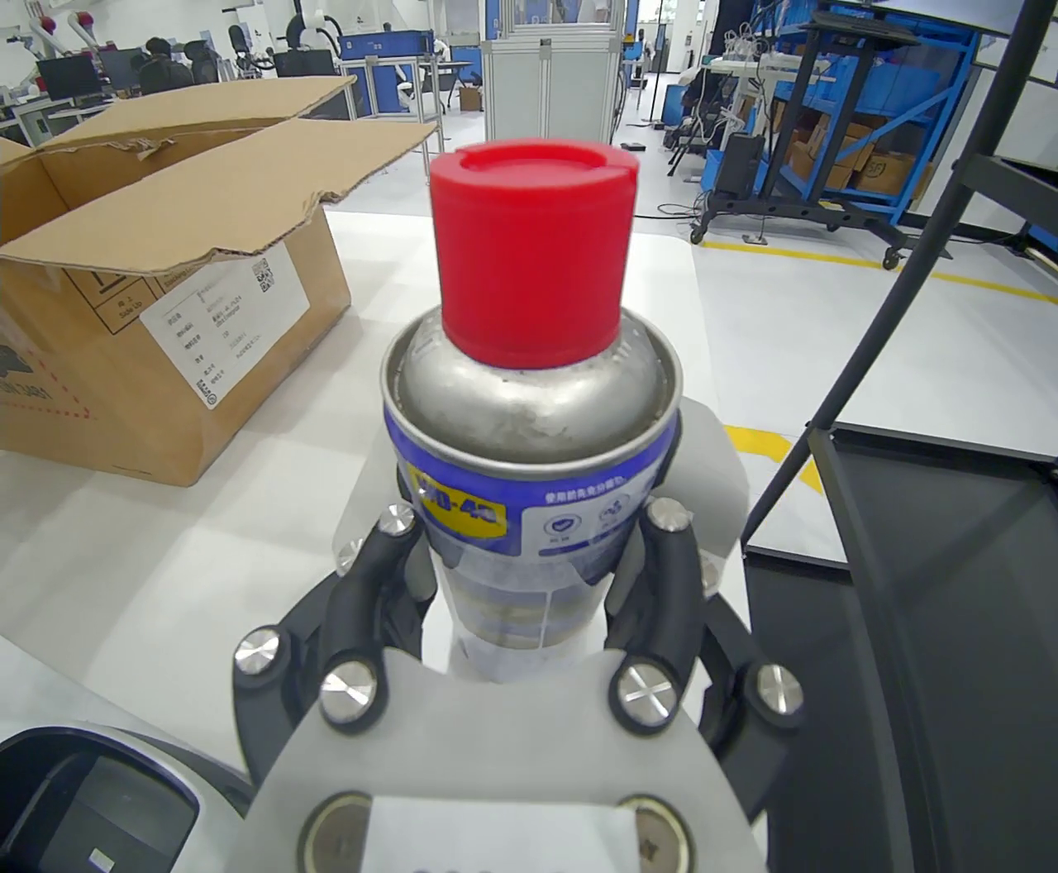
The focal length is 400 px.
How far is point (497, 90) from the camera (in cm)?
281.9
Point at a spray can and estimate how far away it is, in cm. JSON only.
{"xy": [531, 401], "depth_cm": 7.1}
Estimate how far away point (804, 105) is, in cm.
214.7
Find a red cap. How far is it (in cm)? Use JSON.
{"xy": [531, 219], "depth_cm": 5.6}
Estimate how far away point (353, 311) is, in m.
0.393
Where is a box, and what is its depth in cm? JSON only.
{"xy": [170, 268], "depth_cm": 12.4}
